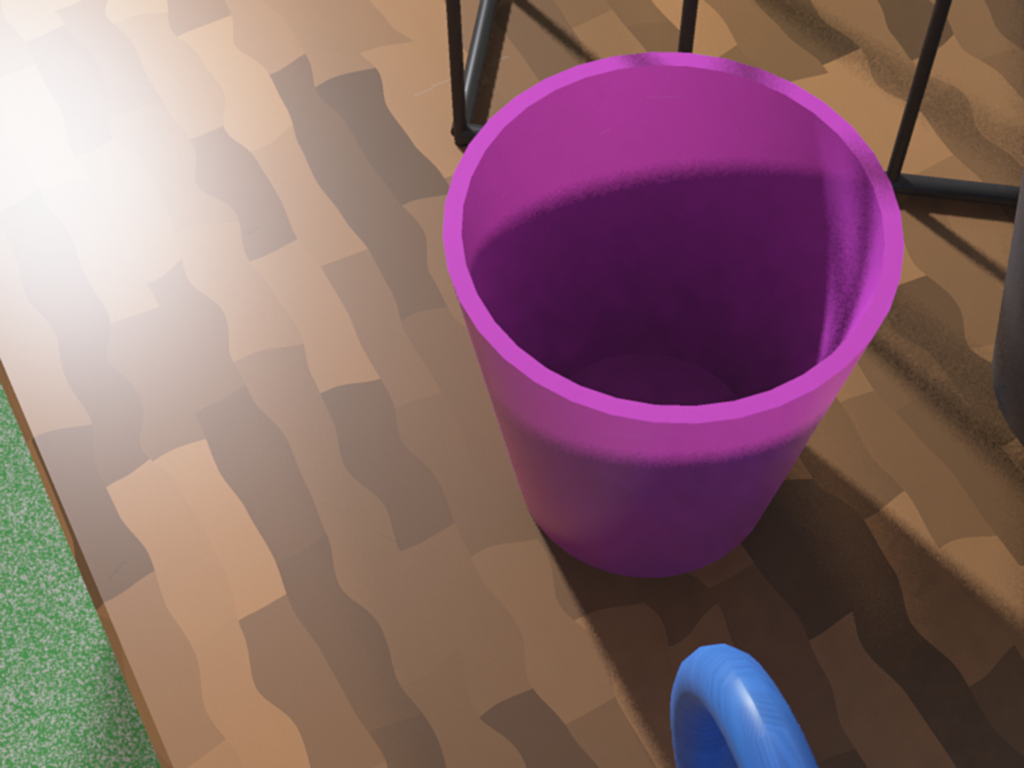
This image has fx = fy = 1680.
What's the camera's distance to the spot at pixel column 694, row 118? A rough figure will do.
0.29m.
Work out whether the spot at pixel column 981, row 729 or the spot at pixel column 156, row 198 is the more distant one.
The spot at pixel column 156, row 198.
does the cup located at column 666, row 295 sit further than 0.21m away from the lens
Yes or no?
Yes.
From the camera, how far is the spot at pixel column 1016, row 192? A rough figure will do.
0.36m.
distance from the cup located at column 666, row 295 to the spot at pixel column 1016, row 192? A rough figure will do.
0.09m.
